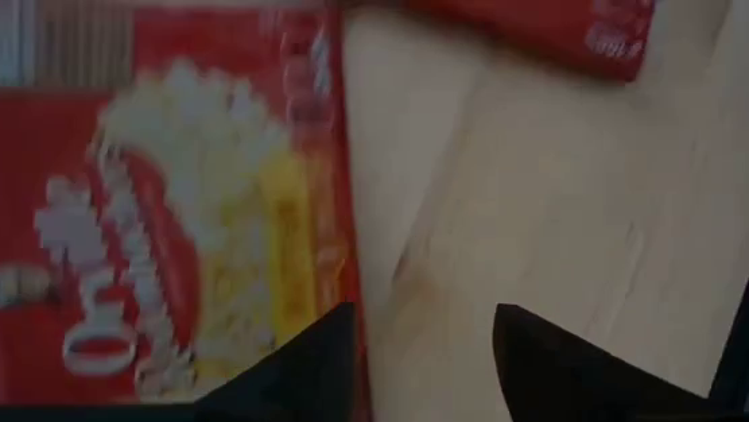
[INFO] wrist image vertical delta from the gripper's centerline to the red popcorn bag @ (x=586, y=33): 75 millimeters up
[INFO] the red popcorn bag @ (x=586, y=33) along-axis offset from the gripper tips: 81 millimeters
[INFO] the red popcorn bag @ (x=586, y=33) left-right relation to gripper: right
